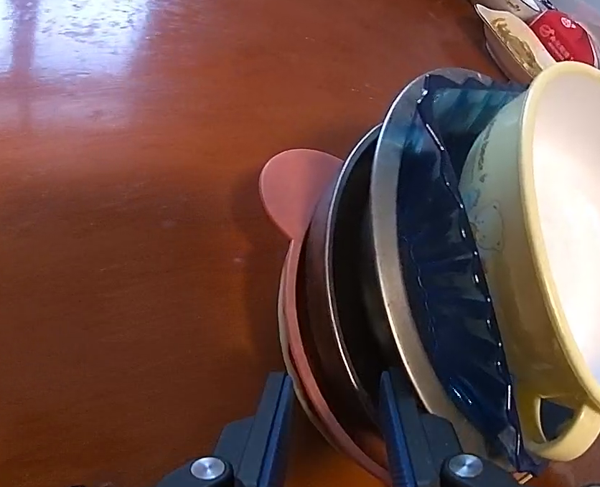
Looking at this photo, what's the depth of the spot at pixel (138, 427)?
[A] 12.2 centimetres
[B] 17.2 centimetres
A
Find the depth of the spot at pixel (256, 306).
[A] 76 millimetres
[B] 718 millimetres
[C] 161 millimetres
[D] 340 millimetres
C
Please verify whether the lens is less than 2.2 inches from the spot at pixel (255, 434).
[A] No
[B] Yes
A
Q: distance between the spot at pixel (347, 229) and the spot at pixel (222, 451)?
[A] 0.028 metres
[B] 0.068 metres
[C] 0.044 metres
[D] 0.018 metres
B
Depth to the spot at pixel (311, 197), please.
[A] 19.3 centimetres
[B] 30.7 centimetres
A
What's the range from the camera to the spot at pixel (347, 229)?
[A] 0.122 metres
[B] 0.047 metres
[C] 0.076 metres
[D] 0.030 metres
A
